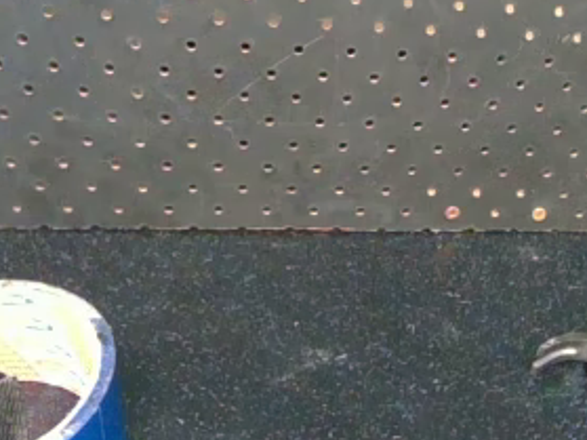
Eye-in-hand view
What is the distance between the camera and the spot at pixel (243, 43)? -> roughly 326 millimetres
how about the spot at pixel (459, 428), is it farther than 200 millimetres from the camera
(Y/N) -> Y
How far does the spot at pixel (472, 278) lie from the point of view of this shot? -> roughly 351 millimetres
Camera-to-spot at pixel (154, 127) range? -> roughly 346 millimetres
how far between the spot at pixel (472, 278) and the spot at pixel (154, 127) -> roughly 178 millimetres
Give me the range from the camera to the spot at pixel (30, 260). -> roughly 353 millimetres
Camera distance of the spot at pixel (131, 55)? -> roughly 327 millimetres
